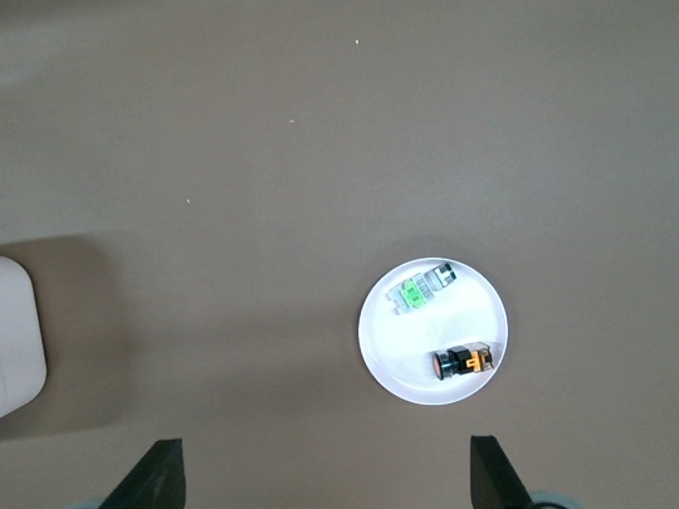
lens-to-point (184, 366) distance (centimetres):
63.9
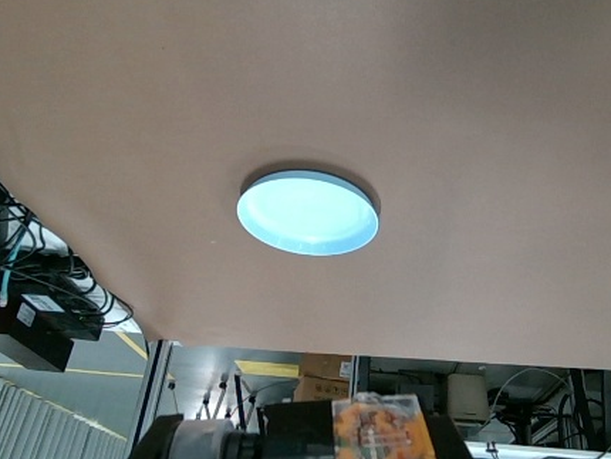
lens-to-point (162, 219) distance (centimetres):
79.2
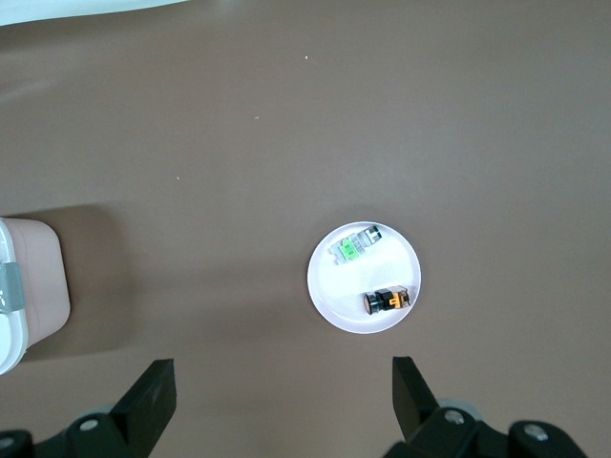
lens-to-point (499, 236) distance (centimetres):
61.0
